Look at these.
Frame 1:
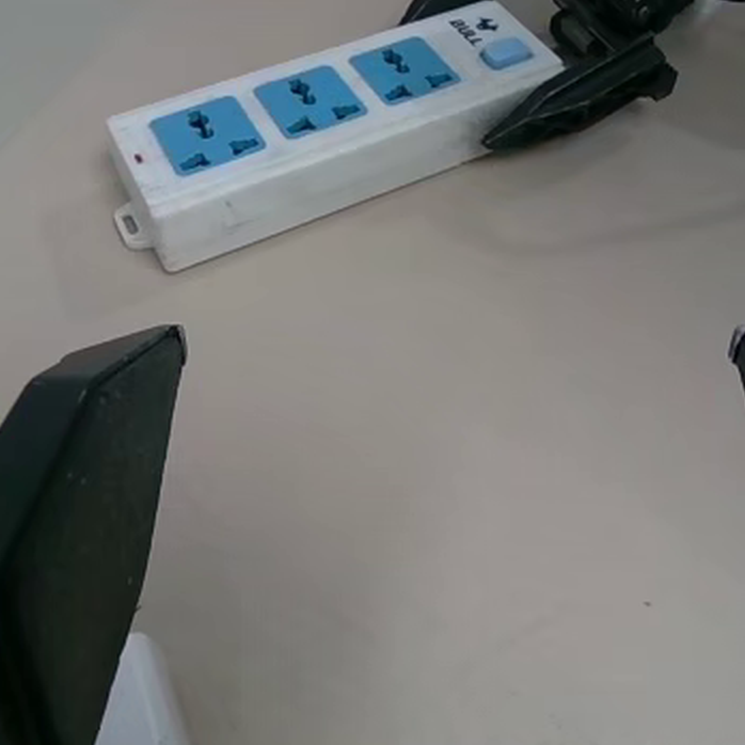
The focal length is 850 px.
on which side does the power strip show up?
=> left
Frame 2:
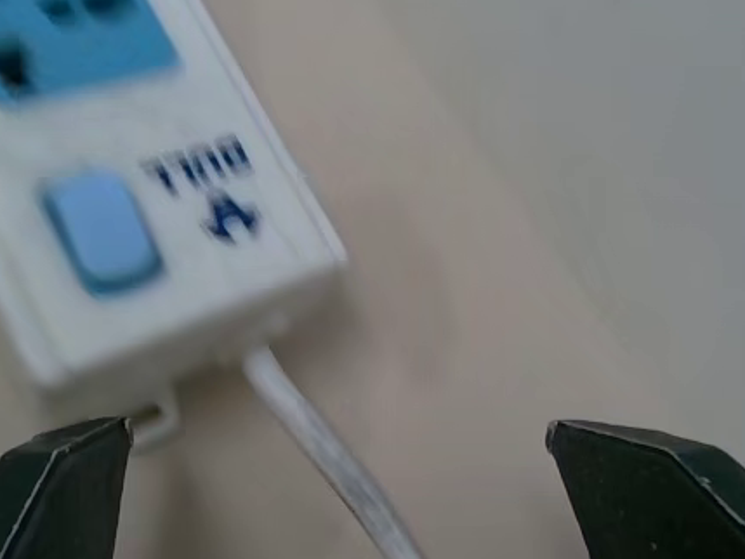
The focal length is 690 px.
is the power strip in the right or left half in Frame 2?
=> left
